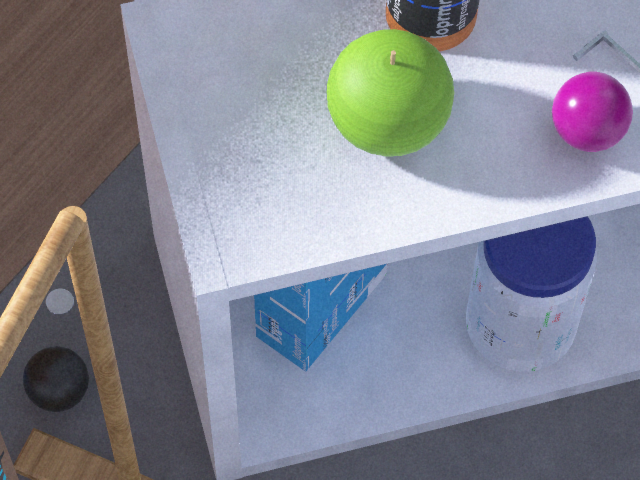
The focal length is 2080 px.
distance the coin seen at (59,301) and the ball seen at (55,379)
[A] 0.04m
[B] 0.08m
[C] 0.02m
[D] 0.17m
B
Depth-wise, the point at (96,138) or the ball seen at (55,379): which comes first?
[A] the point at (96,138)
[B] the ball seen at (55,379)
B
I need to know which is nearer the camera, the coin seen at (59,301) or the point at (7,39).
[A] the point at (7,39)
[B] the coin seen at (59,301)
B
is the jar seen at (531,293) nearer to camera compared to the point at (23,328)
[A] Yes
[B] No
B
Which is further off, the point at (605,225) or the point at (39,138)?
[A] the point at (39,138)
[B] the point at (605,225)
A
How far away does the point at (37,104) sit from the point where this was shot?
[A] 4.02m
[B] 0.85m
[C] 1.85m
C
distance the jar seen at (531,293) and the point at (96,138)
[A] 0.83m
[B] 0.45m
A
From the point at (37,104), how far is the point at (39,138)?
0.05m
